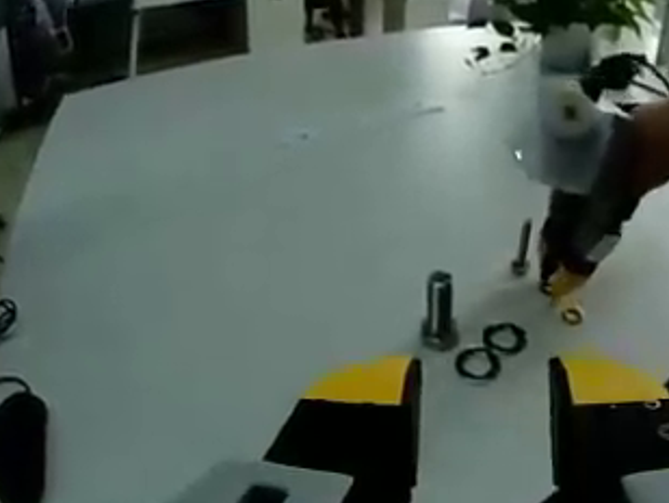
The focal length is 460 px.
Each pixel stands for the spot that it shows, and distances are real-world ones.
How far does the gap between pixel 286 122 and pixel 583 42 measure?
29.30 inches

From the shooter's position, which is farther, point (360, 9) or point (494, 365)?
point (360, 9)

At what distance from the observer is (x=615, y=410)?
0.261ft

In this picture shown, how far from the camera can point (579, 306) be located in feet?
1.24

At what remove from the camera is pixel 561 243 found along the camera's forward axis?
0.35 metres

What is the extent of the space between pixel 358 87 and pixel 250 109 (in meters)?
0.23

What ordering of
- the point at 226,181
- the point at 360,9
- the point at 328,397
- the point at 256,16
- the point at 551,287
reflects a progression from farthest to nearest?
the point at 360,9 → the point at 256,16 → the point at 226,181 → the point at 551,287 → the point at 328,397

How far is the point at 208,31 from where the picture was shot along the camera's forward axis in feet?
14.65

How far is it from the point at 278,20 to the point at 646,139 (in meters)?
3.14

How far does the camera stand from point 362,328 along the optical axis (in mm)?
397

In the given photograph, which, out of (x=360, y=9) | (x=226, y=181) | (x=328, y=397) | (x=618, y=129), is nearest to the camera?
(x=328, y=397)

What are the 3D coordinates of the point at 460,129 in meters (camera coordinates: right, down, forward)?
(0.201, -0.198, 0.703)

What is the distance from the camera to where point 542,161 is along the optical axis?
11.23 inches

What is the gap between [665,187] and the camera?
1.673 feet

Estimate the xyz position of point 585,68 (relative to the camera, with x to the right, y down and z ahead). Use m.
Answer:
(0.609, -0.446, 0.941)

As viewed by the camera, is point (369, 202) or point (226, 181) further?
point (226, 181)

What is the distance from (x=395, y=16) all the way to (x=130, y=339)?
3617mm

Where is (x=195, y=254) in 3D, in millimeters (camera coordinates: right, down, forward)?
(-155, 9, 496)

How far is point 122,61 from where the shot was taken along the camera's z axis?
4.24m

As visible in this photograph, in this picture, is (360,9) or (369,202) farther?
(360,9)

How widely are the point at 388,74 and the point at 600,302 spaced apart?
29.23 inches

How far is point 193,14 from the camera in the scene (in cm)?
438.2

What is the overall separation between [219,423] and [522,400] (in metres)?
0.23
